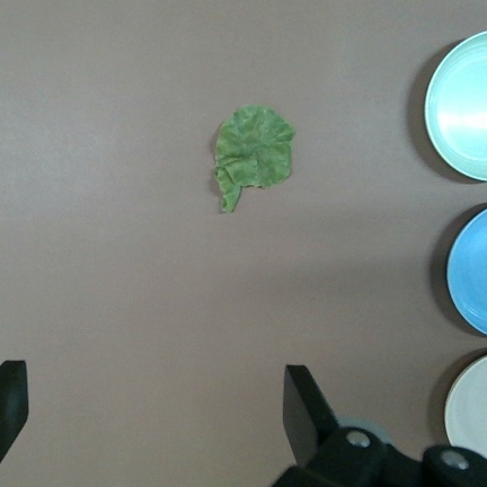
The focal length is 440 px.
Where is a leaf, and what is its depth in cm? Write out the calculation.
Pixel: (254, 138)
Opposite edges: (215, 156), (289, 162)
Apparent size = √((289 − 215)² + (162 − 156)²) = 74 px
Real size ≈ 10.3 cm
Depth = focal length × real size / apparent size = 440 × 10.3 / 74 = 61.2 cm
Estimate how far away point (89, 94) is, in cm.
60.0
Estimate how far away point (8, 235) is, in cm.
61.7
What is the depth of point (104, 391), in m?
0.636
